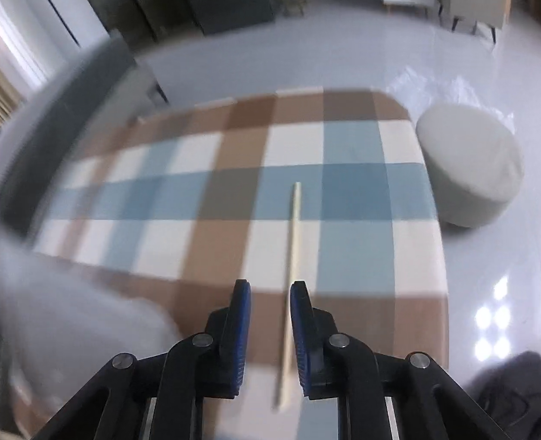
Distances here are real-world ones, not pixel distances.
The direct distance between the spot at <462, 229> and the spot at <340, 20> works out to 1.40 m.
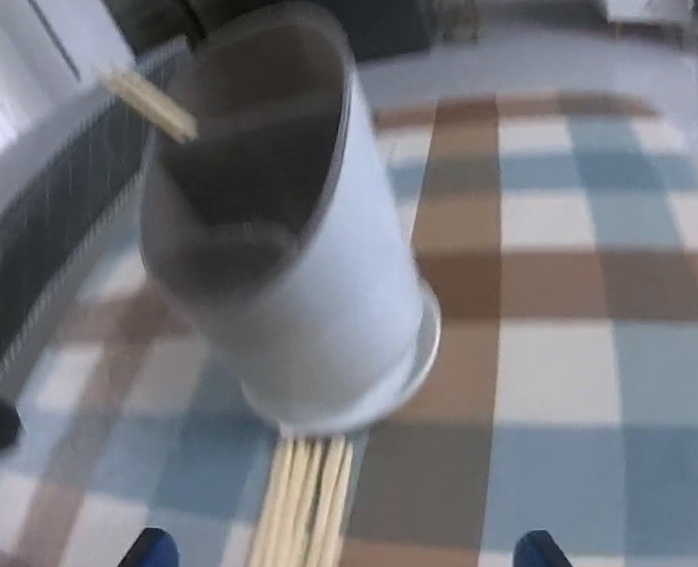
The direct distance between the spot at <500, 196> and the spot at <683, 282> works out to 0.15 m.
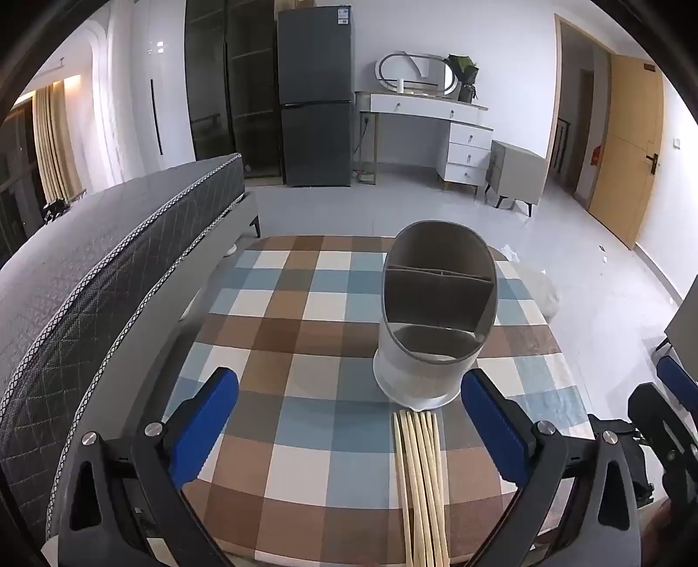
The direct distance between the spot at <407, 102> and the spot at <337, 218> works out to 0.97 m.
